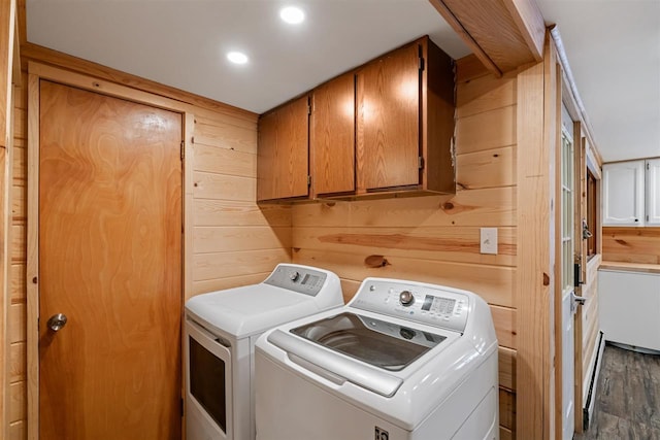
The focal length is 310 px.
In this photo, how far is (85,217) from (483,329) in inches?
73.8

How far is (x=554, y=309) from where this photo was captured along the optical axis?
1.29 m

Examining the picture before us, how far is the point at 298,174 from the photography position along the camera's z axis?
187 cm

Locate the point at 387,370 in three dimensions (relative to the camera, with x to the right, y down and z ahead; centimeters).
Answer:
(16, 43, 90)

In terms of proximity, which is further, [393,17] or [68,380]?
[68,380]

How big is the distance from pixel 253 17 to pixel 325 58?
1.29 feet

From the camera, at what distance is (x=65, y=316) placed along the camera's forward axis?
1.49m

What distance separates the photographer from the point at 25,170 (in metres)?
1.38

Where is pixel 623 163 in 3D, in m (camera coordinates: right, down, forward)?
(3.26, -0.63, 3.49)

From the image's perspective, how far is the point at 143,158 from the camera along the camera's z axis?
1726 millimetres

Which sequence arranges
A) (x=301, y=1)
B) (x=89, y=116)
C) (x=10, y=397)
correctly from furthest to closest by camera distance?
(x=89, y=116) → (x=10, y=397) → (x=301, y=1)

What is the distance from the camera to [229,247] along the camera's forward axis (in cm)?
206

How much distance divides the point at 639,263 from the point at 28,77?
5524mm

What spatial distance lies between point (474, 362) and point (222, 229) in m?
1.59

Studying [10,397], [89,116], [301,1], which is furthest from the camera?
[89,116]

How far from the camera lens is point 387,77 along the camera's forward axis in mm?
1419

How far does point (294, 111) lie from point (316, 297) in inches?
43.4

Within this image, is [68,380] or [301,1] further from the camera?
[68,380]

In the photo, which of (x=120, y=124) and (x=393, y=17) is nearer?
(x=393, y=17)

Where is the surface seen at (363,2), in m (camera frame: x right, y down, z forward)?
(0.12, -0.76, 1.10)

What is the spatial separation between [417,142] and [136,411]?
77.8 inches

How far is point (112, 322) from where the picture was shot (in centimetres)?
162

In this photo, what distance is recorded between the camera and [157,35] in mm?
1290
